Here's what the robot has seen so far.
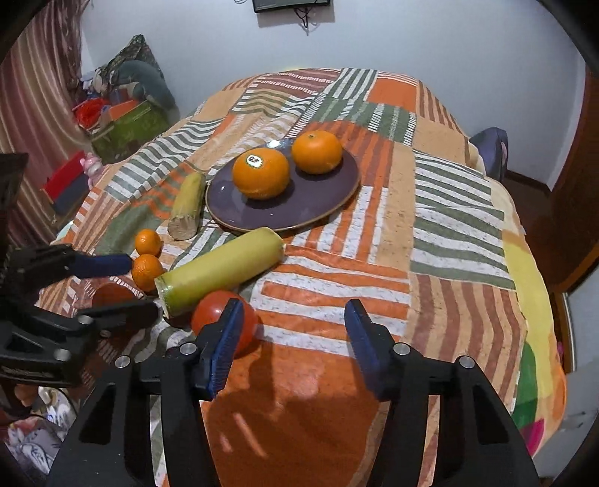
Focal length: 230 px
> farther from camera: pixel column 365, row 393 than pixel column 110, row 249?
No.
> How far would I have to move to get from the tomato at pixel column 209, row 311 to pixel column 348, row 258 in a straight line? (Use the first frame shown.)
12.5 centimeters.
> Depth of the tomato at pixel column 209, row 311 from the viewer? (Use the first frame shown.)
14.2 centimeters.
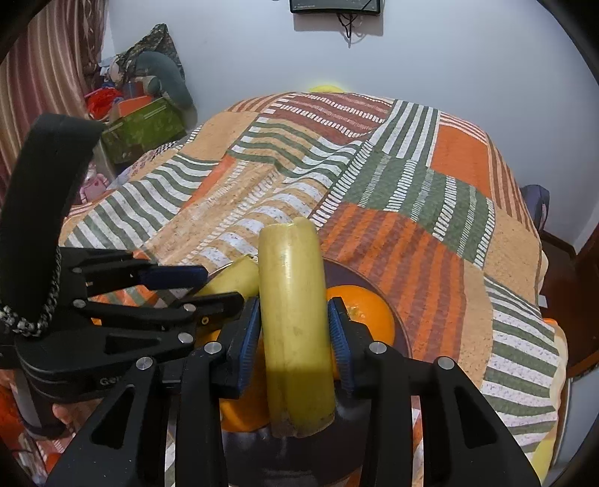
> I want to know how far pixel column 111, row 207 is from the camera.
26.2 centimeters.
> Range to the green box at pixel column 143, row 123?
100.5 centimeters.
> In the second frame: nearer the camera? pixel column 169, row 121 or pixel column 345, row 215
Pixel column 345, row 215.
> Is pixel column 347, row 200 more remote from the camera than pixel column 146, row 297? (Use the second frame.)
Yes.
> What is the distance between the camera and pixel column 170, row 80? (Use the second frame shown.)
97.0 centimeters.
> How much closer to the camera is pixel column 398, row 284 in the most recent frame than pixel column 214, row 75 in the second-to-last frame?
89.6 centimeters.
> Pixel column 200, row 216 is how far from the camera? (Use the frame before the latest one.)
27.3 centimeters.
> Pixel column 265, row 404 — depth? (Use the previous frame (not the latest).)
12.3 centimeters.
